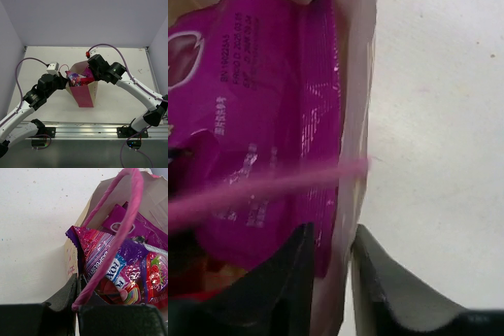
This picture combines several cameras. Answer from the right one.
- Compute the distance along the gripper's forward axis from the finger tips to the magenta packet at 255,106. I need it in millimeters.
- Something like 44 millimeters.
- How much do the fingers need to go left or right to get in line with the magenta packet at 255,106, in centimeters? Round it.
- Around 3 centimeters left.
